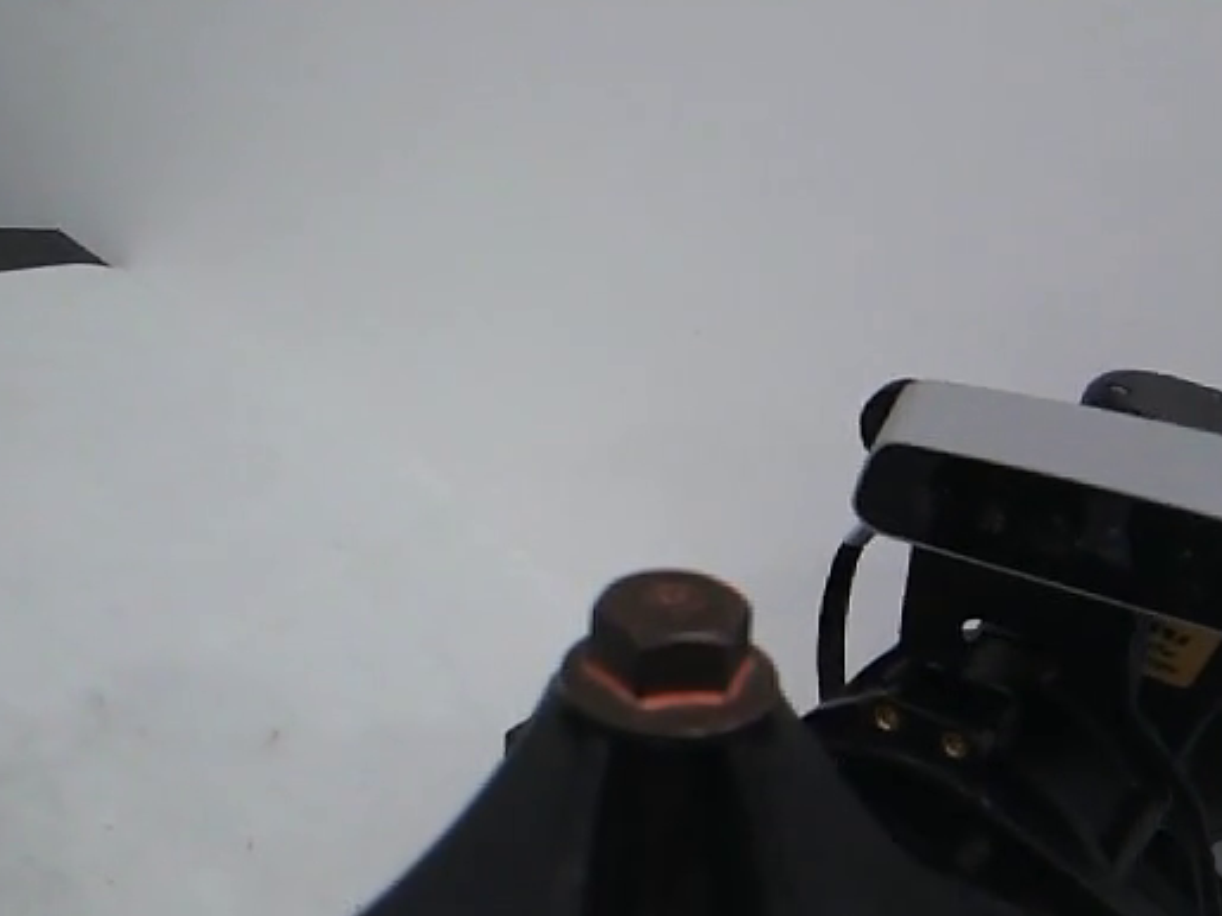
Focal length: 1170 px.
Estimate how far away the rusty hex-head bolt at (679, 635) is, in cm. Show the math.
True size ≈ 1.4 cm
Edges: (589, 635), (748, 635)
Apparent size = 748 - 589 = 159 px
Depth = focal length · true size / apparent size = 1170 · 1.4 / 159 = 10.3 cm
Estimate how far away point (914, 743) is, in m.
0.195
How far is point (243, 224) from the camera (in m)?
0.750
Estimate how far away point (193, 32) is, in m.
0.724
